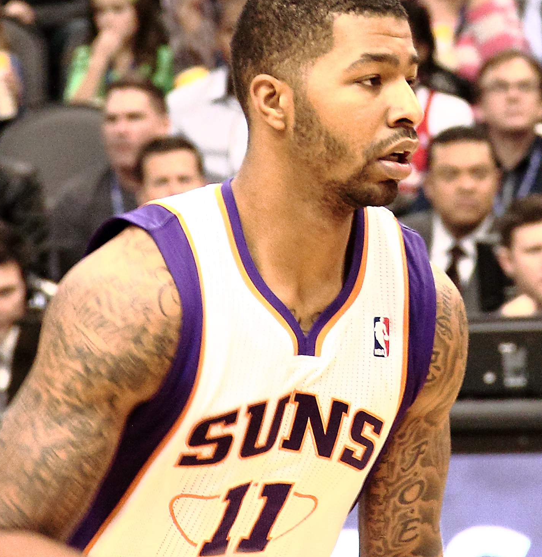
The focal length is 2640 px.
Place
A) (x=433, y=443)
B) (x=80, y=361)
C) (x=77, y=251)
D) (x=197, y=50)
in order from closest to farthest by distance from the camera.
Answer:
1. (x=80, y=361)
2. (x=433, y=443)
3. (x=77, y=251)
4. (x=197, y=50)

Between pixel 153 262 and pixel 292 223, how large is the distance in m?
0.33

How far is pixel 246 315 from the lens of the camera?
4527mm

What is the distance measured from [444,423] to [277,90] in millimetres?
909

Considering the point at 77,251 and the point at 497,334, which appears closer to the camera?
the point at 497,334

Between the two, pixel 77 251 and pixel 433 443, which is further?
pixel 77 251

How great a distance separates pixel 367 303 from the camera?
15.7 feet

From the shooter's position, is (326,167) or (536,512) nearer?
(326,167)

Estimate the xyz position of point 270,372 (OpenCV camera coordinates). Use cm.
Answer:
(0, 16, 457)

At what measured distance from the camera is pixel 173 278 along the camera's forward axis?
4386 millimetres

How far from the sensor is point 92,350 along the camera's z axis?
421 centimetres

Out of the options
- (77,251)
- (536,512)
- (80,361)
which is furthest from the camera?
(77,251)

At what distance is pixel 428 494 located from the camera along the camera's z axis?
5.10 meters

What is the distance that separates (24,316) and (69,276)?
18.6 ft

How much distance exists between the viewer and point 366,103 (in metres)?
4.36

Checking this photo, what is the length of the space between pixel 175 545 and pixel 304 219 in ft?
2.06

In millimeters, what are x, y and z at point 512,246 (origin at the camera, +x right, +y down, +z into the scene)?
(956, -126, 10451)

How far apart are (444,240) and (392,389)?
7.06 m

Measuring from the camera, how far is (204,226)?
460 centimetres

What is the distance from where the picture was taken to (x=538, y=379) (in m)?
8.56

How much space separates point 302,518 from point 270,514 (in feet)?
0.33

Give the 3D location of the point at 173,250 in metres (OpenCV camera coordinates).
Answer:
(-0.17, -0.05, 4.46)

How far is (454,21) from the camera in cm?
1521
